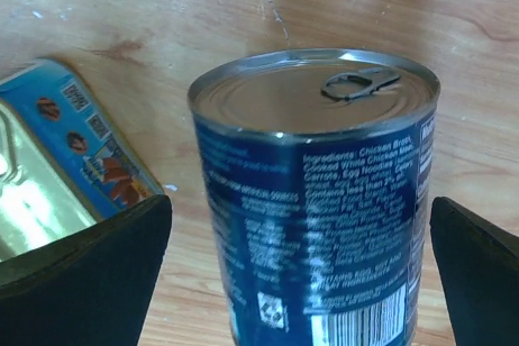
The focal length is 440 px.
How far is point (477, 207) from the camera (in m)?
0.23
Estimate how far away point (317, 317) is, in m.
0.15
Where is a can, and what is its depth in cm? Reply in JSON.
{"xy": [315, 137], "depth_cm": 11.8}
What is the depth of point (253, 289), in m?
0.15
